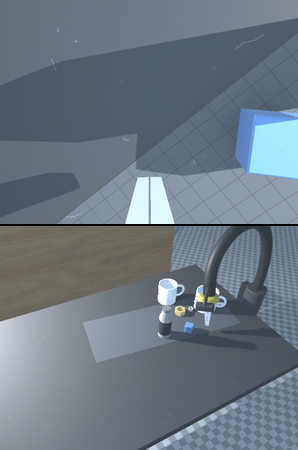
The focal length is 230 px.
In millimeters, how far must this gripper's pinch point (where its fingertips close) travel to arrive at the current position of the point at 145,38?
86

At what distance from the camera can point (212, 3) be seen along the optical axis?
0.430ft

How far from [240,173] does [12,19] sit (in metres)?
0.18

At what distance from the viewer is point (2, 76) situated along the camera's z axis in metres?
0.16

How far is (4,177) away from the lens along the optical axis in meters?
0.17

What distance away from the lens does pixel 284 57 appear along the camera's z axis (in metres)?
0.13

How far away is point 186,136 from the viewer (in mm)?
143

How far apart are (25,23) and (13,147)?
88 millimetres

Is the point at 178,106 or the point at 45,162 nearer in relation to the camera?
the point at 178,106

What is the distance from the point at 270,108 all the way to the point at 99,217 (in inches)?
5.25

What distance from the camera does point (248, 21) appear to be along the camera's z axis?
0.13 m

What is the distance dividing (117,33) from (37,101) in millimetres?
73

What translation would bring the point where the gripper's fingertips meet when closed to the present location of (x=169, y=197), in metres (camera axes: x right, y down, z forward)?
(0.013, 0.017, 0.028)

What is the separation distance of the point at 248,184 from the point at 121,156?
0.270 feet

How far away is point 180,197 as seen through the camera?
148mm

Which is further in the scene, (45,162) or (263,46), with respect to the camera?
(45,162)

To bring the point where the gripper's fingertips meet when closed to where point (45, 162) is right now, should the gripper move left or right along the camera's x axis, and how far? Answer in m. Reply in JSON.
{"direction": "left", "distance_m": 0.074}

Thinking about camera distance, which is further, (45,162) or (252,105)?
(45,162)

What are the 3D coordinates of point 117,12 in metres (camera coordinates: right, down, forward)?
(-0.019, -0.062, 0.141)

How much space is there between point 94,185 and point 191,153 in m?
0.07

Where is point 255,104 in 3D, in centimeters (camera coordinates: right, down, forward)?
(6.3, -0.5, 13.3)

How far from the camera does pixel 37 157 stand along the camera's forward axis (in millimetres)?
163

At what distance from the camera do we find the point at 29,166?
0.17 m

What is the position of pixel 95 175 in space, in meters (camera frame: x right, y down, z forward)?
(-0.037, 0.044, 0.157)
